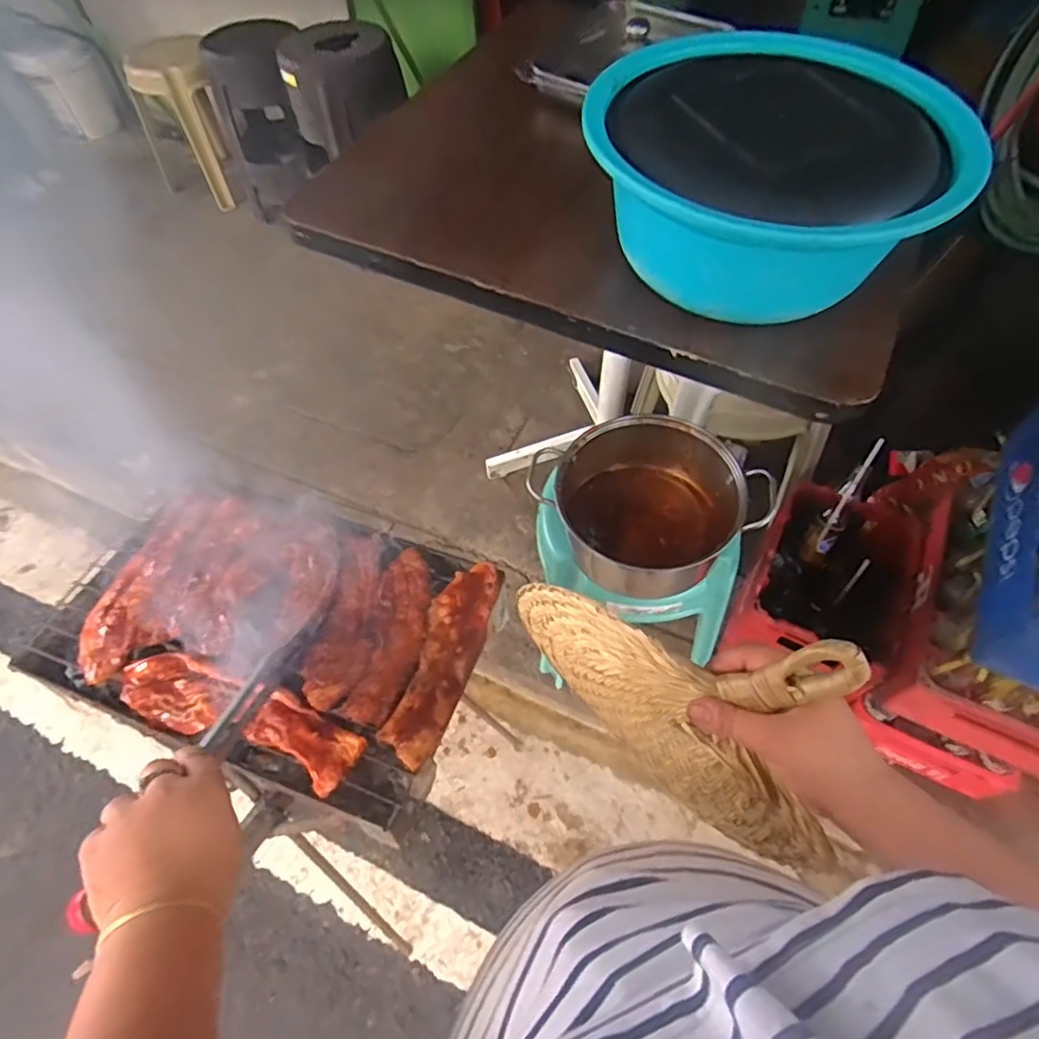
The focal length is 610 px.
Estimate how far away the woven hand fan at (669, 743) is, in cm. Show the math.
Edges: (517, 607), (871, 676)
True size ≈ 29.8 cm
Size in the image = √((871 - 517)² + (676 - 607)²) = 361 px
Distance = focal length × true size / size in the image = 610 × 29.8 / 361 = 50.4 cm
